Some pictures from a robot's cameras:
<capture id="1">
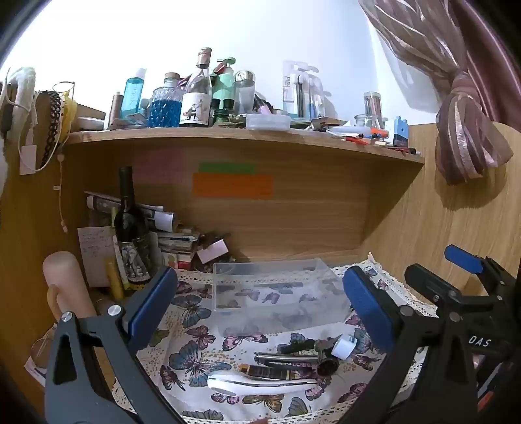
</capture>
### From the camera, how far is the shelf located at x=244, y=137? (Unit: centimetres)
28.0 centimetres

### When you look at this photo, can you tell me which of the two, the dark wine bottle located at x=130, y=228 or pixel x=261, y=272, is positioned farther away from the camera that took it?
pixel x=261, y=272

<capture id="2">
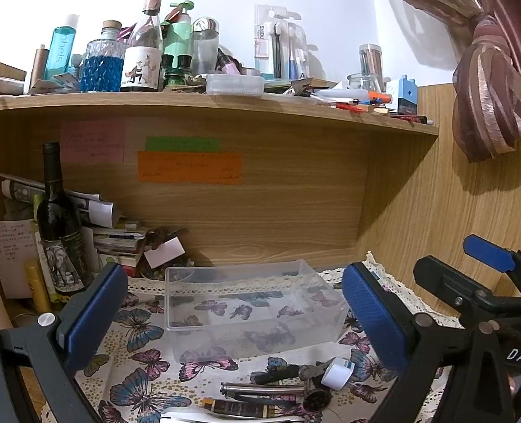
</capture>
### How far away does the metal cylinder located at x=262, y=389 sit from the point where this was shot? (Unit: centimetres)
27.0 centimetres

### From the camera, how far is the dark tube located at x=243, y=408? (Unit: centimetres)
23.6 centimetres

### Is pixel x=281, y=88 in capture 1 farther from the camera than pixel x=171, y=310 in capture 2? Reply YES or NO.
YES

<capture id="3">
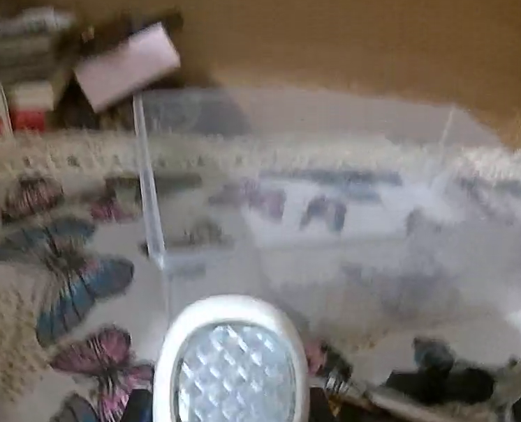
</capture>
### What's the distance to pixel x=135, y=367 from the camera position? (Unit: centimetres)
18.5 centimetres

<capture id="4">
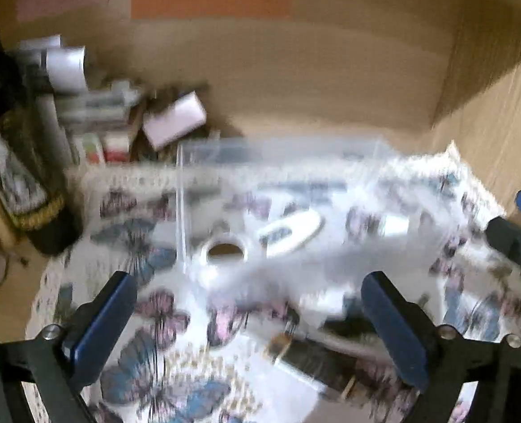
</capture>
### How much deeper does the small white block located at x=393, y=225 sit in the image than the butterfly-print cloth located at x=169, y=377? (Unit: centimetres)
9.3 centimetres

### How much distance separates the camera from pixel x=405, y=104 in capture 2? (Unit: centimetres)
40.7 centimetres

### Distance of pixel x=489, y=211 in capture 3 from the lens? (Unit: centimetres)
30.0 centimetres

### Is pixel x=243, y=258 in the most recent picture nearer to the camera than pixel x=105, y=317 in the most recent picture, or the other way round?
pixel x=105, y=317 in the most recent picture

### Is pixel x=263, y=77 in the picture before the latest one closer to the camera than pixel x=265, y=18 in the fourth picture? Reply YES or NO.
NO

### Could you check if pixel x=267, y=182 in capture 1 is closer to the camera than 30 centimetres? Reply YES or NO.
NO

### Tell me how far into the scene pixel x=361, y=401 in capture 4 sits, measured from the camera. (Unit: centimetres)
16.9 centimetres

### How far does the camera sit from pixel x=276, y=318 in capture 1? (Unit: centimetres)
30.8 centimetres

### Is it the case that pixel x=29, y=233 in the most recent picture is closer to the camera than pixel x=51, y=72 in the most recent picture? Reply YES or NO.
NO

